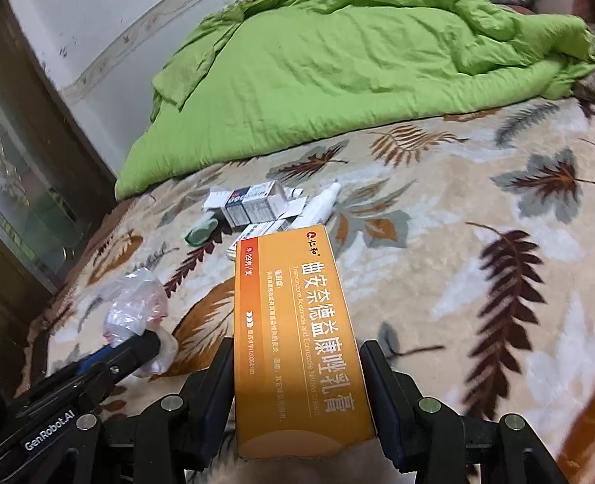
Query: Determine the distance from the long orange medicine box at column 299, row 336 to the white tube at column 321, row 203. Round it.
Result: 26 cm.
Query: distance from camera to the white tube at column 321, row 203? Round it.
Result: 35 cm.
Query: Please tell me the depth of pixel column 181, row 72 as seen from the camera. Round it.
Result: 66 cm.
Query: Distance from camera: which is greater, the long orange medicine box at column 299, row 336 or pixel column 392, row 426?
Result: The long orange medicine box at column 299, row 336.
